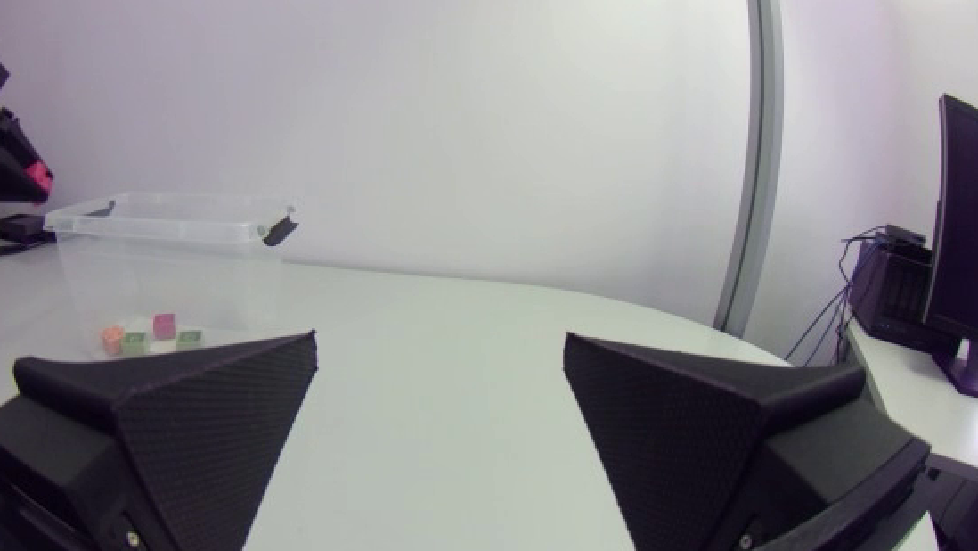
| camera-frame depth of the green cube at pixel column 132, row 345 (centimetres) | 33.8 |
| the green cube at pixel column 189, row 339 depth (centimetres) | 34.4 |
